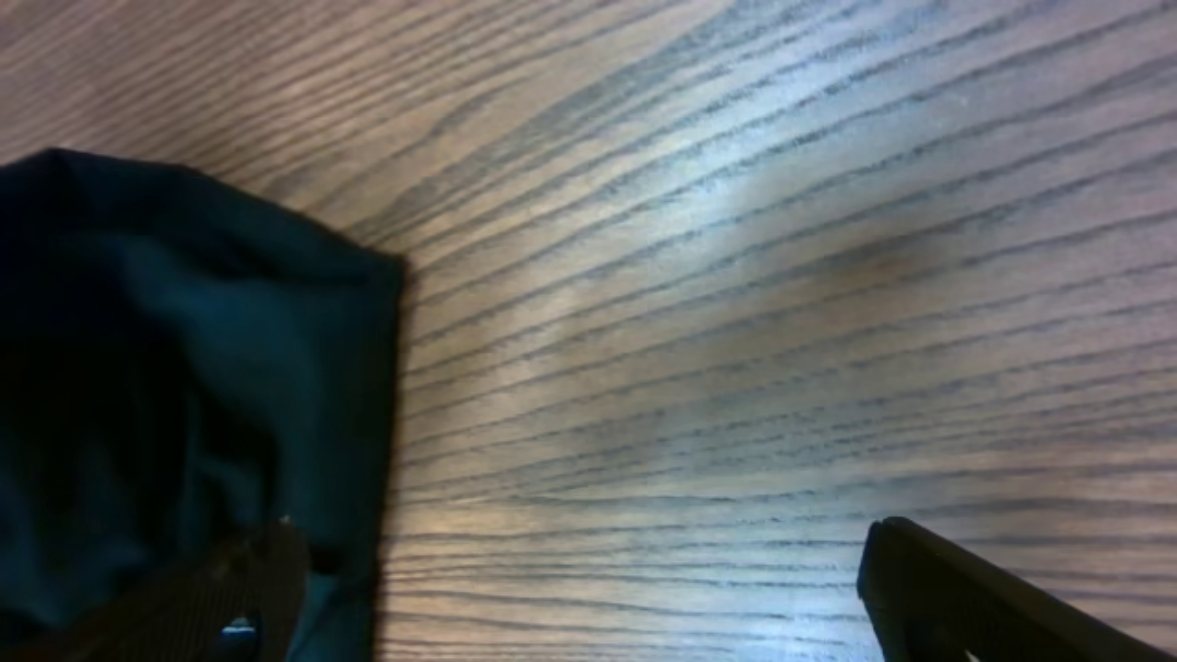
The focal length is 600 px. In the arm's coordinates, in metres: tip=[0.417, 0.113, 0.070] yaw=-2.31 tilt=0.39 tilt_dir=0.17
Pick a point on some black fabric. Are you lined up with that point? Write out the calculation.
Black fabric: at (227, 451)
Where the gripper would land: (669, 403)
Error right in the picture ~ -0.148 m
Error up in the picture ~ -0.028 m
Picture right, in the arm's axes = (cos(yaw), sin(yaw)) = (cos(-2.31), sin(-2.31)) = (-0.674, -0.739)
Picture up, in the arm's axes = (-sin(yaw), cos(yaw)) = (0.739, -0.674)
Move = error right * picture right + error up * picture up = -0.148 * (-0.674, -0.739) + (-0.028) * (0.739, -0.674) = (0.079, 0.128) m
Goal = tip + move = (0.417, 0.113) + (0.079, 0.128) = (0.496, 0.241) m
Distance to move = sqrt(0.079**2 + 0.128**2) = 0.150 m
Lined up (within 0.02 m)? 0.150 >= 0.02, so no
